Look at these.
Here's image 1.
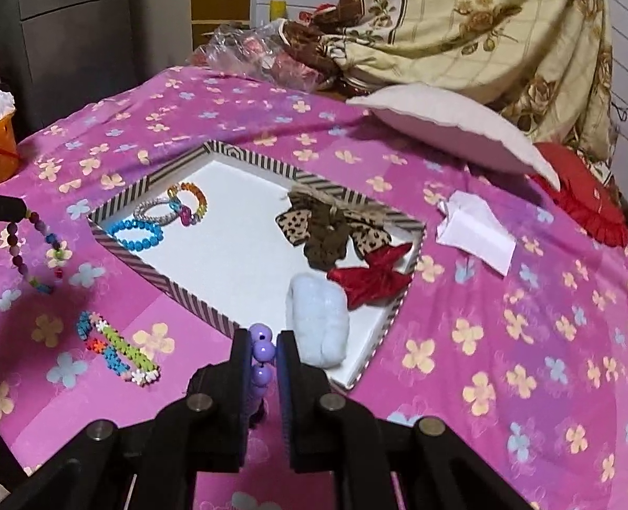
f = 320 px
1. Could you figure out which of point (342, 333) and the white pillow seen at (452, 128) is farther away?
the white pillow seen at (452, 128)
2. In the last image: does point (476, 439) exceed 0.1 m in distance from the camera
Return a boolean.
true
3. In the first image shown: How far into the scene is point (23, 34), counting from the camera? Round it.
approximately 0.58 m
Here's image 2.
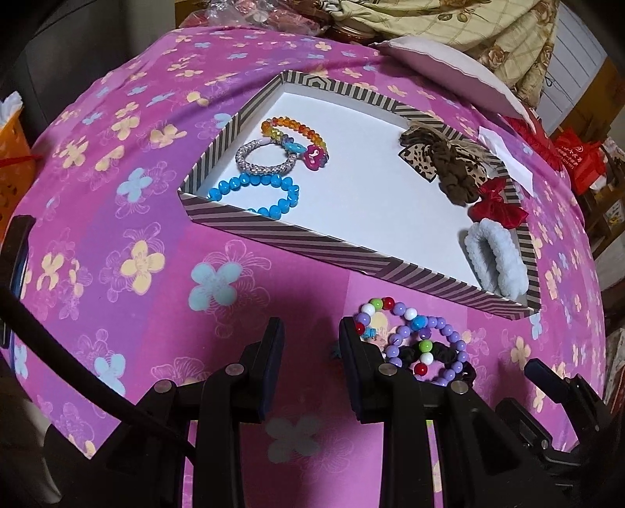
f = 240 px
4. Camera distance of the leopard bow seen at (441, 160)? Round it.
approximately 0.23 m
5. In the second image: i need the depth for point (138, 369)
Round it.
approximately 0.12 m
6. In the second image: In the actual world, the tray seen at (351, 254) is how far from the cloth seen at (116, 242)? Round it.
approximately 0.19 m
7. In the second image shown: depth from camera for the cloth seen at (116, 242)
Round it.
approximately 0.15 m
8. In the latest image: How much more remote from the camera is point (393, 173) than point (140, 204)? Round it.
approximately 0.06 m
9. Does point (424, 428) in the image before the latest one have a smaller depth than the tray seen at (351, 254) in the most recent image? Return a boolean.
true
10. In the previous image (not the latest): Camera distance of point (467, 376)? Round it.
approximately 0.27 m
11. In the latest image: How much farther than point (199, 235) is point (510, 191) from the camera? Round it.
approximately 0.06 m
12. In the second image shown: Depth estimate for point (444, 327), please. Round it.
approximately 0.16 m
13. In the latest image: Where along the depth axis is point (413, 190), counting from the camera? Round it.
approximately 0.22 m
